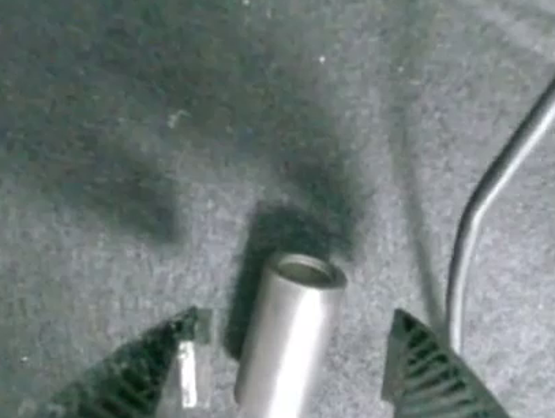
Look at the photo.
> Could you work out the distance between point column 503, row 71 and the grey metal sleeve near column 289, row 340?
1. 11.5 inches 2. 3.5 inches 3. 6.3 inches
2. 3.5 inches
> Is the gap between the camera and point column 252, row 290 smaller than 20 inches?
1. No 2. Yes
2. Yes
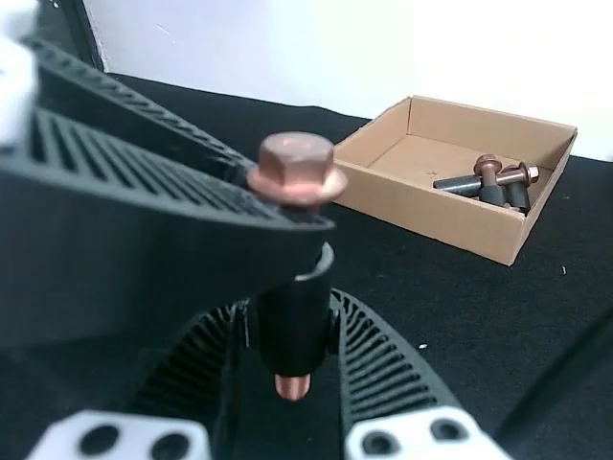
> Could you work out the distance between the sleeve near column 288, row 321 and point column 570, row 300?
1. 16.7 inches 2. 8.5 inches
2. 8.5 inches
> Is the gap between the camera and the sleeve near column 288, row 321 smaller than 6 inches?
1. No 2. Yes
2. Yes
